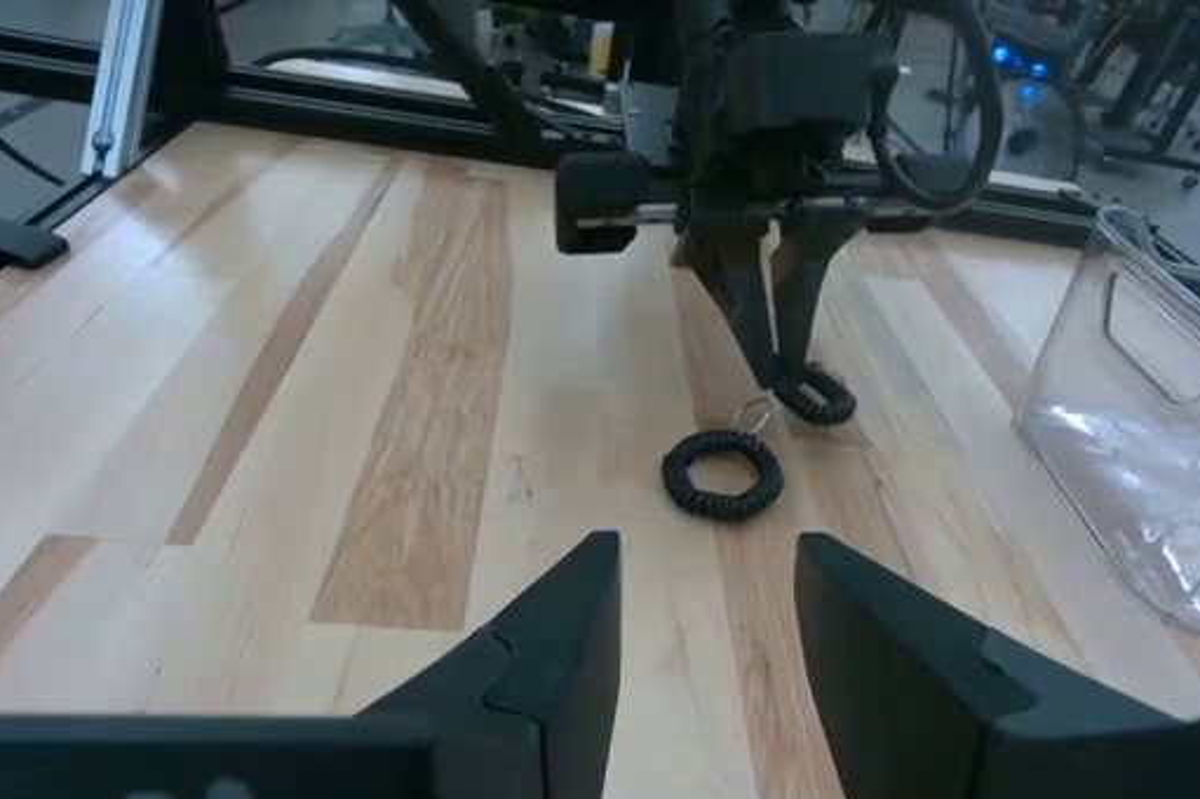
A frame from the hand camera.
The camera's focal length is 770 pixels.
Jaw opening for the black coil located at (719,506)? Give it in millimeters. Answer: 49 mm
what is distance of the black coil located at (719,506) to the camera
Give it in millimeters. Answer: 292 mm
